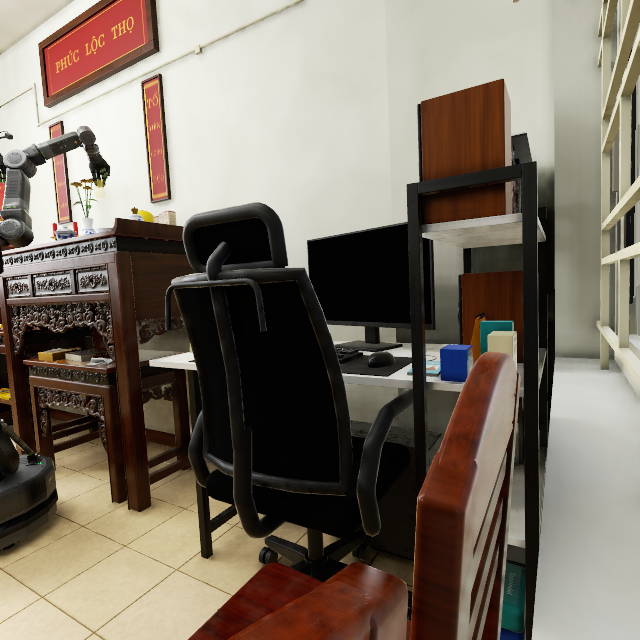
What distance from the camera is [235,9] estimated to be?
2066 millimetres

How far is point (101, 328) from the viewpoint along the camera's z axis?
1884 mm

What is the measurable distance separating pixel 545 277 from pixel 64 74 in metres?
3.330

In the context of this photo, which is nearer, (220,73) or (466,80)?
(466,80)

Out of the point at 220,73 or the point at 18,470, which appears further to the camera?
the point at 220,73

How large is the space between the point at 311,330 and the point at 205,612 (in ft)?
3.325

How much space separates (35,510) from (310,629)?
6.918 feet

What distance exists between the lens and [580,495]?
13.35 inches

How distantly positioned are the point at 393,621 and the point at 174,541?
69.42 inches

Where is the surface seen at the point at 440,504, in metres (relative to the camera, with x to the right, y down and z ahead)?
(0.069, 0.106, 0.232)

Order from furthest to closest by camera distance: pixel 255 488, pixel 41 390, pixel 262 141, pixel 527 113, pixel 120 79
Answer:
pixel 120 79
pixel 41 390
pixel 262 141
pixel 527 113
pixel 255 488

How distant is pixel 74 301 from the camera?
195.4 cm

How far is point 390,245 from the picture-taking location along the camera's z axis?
1371mm

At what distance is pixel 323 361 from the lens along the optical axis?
2.948 ft

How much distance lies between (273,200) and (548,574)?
6.544ft

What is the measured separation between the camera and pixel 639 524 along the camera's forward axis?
0.296m

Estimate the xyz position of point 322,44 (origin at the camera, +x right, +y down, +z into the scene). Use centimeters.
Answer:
(1.1, -124.9, 183.9)

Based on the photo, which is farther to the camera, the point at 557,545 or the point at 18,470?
the point at 18,470

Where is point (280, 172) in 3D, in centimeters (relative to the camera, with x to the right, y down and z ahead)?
(-19.6, -73.4, 201.8)

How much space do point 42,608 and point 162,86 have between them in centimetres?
253.4

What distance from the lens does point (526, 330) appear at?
31.69 inches

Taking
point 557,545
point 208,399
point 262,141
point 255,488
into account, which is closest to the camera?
point 557,545

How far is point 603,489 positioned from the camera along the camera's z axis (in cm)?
34.7
